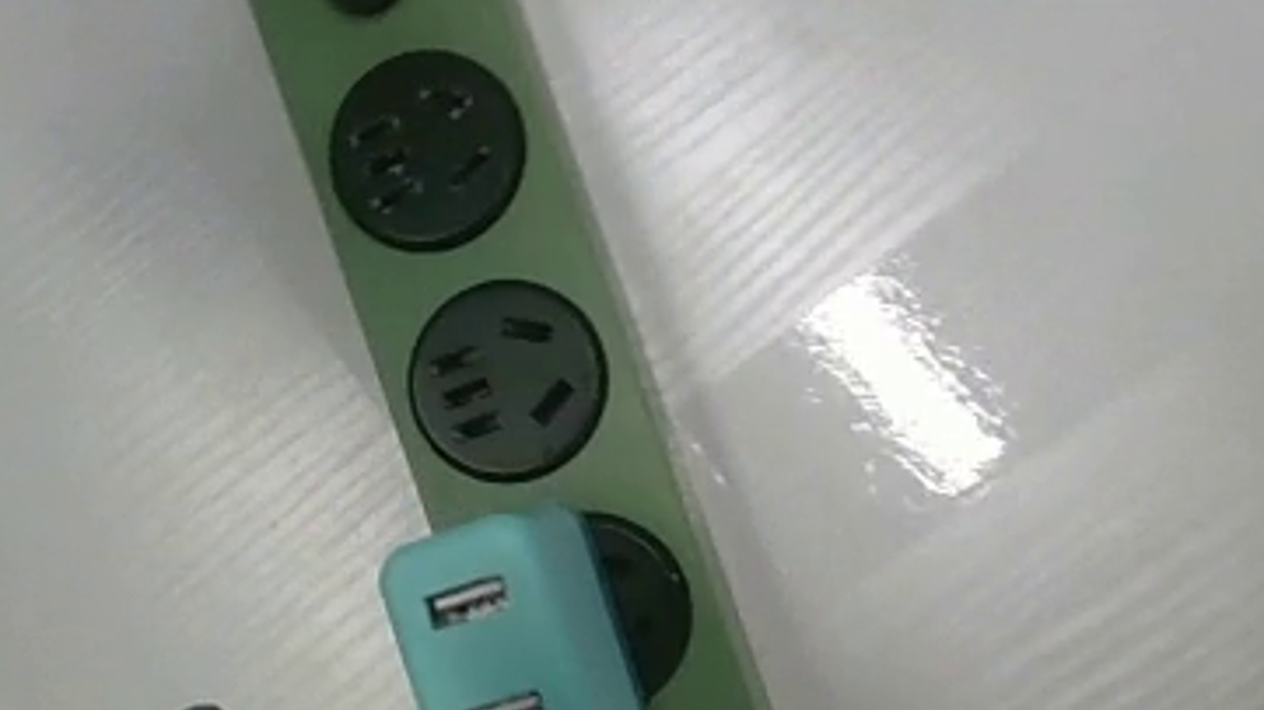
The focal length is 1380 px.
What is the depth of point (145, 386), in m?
0.290
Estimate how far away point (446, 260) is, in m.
0.251
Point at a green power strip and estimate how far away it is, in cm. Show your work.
Location: (425, 113)
Opposite edges: (426, 500), (660, 418)
Apparent size = sqrt((660 - 426)^2 + (500 - 418)^2) = 248 px
Physical size: about 4.5 cm
Depth = focal length * physical size / apparent size = 1380 * 4.5 / 248 = 25.0 cm
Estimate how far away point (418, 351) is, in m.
0.251
